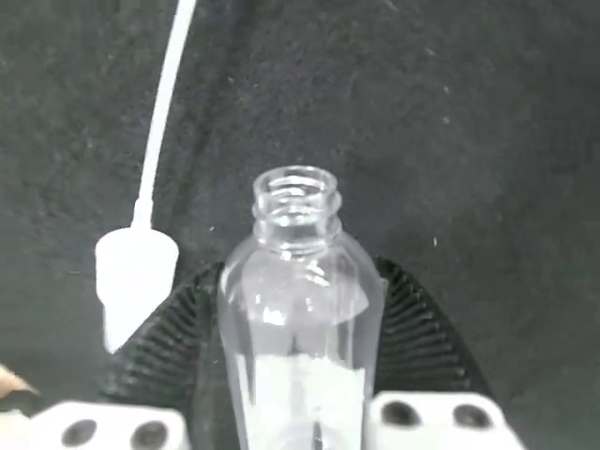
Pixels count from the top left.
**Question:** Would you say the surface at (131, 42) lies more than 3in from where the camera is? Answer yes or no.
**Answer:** yes

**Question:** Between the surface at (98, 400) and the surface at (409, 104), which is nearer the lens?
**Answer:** surface at (98, 400)

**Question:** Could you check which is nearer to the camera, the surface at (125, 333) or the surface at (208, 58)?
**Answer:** surface at (208, 58)

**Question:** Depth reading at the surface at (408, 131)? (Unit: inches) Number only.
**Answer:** 5.1

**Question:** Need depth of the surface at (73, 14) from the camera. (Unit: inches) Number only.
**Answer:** 4.4

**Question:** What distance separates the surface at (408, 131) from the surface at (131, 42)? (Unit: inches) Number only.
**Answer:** 3.2

